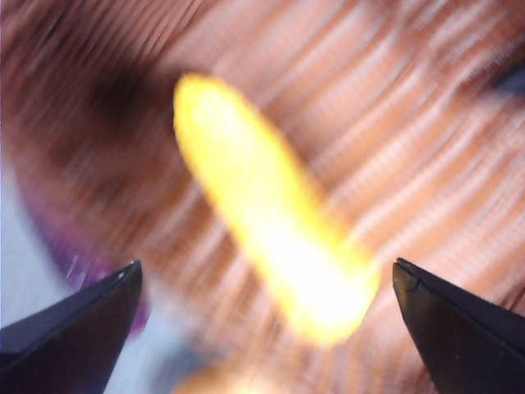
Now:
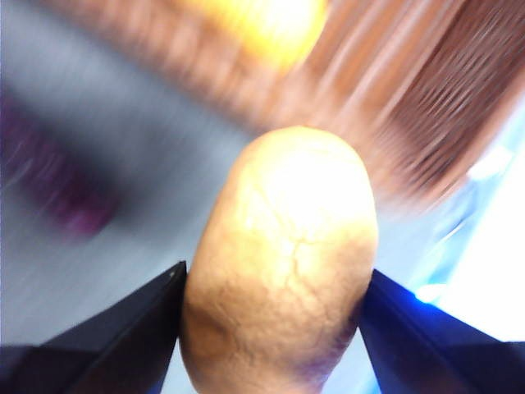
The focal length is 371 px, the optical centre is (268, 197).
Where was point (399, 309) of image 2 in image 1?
on the gripper
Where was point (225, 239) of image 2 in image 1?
moved
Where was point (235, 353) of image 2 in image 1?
out of view
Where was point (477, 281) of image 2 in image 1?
out of view
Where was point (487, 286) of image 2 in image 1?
out of view
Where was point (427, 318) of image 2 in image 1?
on the gripper
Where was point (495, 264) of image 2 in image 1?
out of view
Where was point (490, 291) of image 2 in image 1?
out of view
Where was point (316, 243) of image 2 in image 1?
out of view
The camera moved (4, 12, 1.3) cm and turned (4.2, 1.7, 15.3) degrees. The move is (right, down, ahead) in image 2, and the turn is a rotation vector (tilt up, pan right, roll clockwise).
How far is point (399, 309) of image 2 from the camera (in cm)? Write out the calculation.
Same point in image 1: it moves with the camera, so can't triangulate
Depth by eye ≈ 11.3 cm
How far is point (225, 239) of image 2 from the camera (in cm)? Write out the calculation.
Same point in image 1: it moved, so can't triangulate
Depth by eye ≈ 11.5 cm
